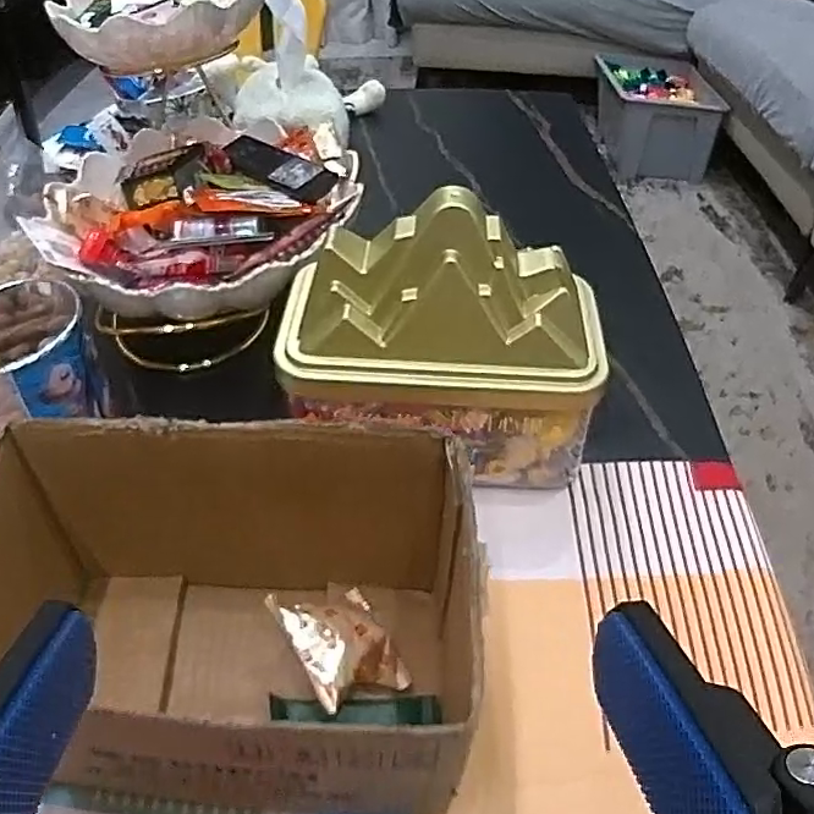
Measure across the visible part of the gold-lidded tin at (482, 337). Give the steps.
True size ≈ 20.0 cm
Edge pixels: (302, 272), (606, 382)
Size in the image = √((606 − 302)² + (382 − 272)²) = 323 px
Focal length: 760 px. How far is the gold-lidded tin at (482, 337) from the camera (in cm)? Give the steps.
Distance from the camera = focal length × true size ÷ size in the image = 760 × 20.0 ÷ 323 = 47.1 cm
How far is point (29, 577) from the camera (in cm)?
38.0
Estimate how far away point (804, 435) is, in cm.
104.3
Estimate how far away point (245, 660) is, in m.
0.42
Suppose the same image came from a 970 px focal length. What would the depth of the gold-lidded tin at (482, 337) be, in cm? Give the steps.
Distance from the camera = focal length × true size ÷ size in the image = 970 × 20.0 ÷ 323 = 60.1 cm
